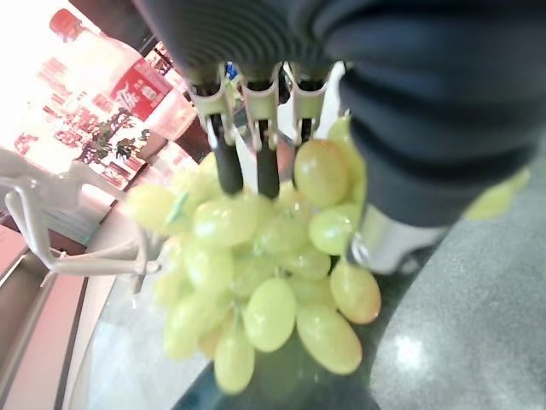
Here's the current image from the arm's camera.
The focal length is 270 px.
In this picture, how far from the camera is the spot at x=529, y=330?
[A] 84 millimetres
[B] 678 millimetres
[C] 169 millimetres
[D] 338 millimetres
[A] 84 millimetres
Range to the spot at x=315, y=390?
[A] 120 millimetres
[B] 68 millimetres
[A] 120 millimetres
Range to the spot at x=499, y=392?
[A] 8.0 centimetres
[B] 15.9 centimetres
[A] 8.0 centimetres
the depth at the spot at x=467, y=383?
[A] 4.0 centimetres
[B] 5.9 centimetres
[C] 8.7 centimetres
[C] 8.7 centimetres
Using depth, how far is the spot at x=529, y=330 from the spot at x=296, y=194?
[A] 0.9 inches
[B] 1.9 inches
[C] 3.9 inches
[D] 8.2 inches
[C] 3.9 inches
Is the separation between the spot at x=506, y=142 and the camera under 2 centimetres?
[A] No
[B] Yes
[A] No
